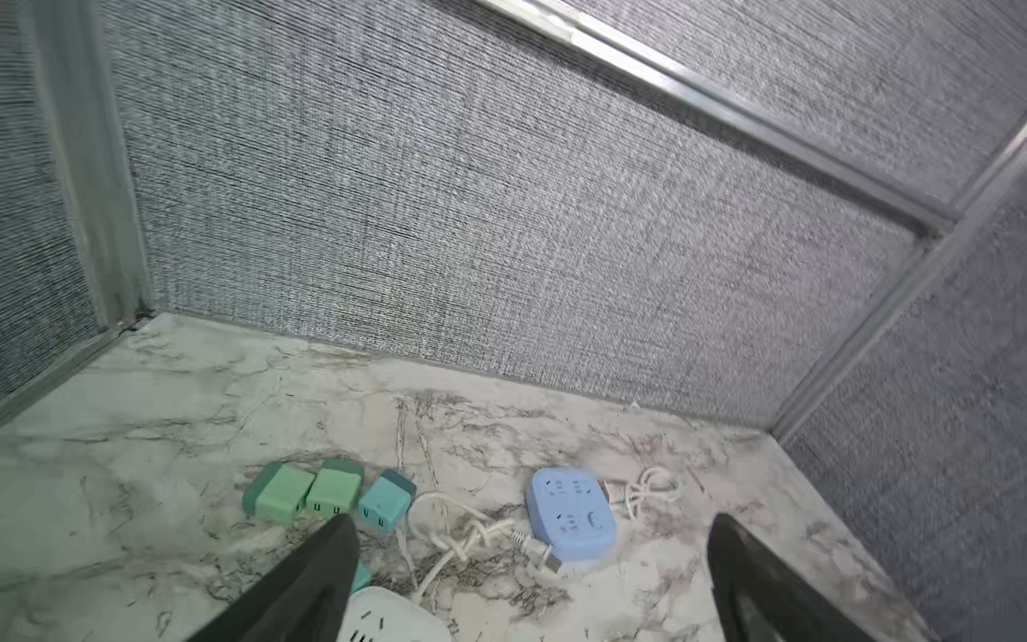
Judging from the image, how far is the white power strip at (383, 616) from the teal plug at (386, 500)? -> Approximately 9.7 cm
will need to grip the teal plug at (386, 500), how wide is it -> Approximately 4.3 cm
